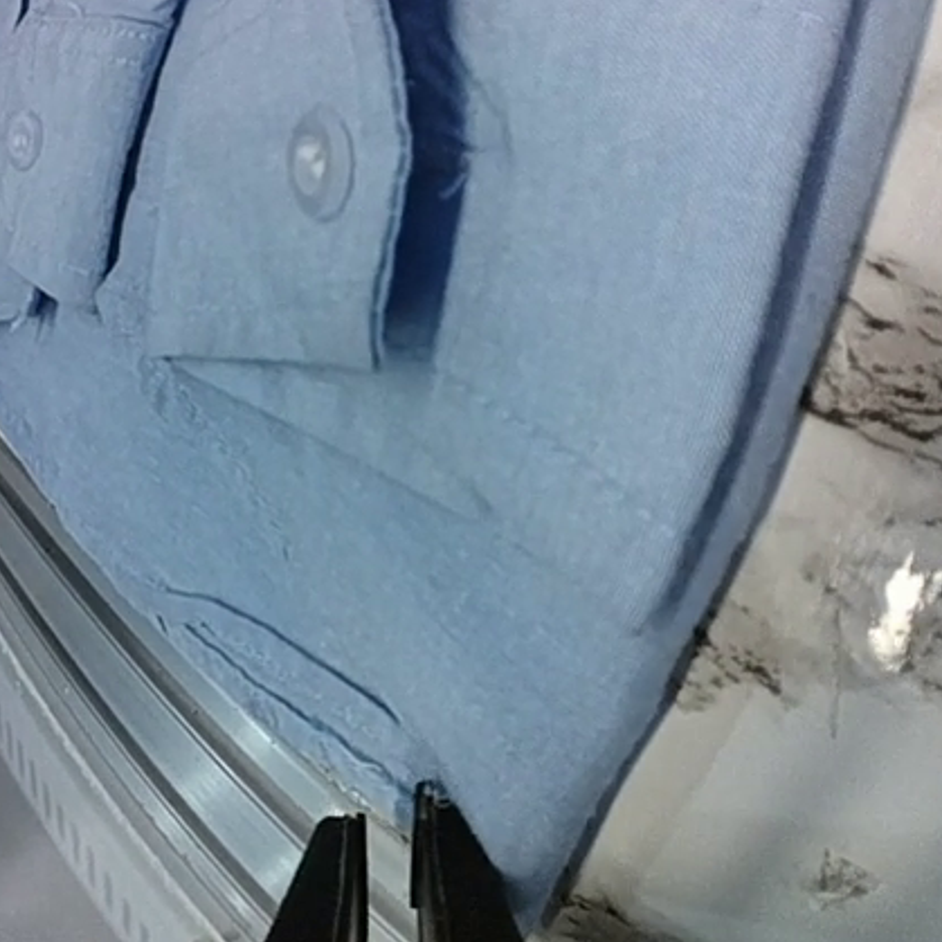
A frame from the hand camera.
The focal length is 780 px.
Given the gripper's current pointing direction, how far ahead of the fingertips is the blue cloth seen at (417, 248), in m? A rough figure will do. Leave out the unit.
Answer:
0.02
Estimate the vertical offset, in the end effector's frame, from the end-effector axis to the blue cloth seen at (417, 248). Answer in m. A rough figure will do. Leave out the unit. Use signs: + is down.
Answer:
-0.07
